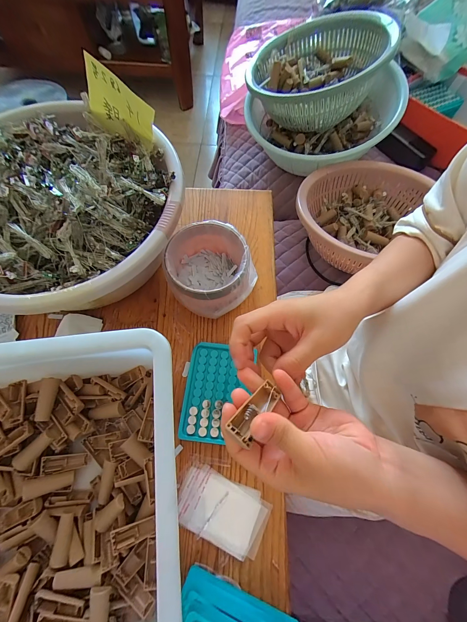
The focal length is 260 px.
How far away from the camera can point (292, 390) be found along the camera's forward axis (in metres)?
0.20

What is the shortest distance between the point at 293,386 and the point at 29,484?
0.33 metres

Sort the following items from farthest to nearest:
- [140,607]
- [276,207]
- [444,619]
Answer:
[276,207]
[444,619]
[140,607]

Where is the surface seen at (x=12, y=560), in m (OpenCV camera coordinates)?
(-0.234, 0.265, 0.274)

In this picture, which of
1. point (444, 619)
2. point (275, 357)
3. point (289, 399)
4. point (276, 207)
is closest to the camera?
point (289, 399)

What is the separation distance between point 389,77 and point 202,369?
27.62 inches

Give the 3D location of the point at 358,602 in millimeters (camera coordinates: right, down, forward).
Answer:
(177, 416, 368)

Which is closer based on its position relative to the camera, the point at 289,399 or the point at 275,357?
the point at 289,399

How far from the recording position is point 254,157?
2.154ft

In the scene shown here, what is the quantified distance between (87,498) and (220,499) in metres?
0.16

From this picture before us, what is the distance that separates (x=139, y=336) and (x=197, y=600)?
261mm

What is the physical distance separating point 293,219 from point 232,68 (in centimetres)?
50.7

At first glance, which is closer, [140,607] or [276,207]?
[140,607]

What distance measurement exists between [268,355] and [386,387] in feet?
0.55

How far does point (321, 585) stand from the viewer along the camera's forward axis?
1.239 ft

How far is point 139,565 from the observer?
0.913 ft

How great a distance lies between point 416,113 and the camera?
592mm

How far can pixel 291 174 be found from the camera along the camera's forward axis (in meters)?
0.63

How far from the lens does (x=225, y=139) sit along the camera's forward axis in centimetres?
72.0

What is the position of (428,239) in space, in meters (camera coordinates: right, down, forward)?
(0.218, -0.079, 0.289)

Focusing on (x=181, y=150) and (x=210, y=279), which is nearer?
(x=210, y=279)

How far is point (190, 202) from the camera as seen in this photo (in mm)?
497

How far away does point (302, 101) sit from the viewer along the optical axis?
0.48 meters
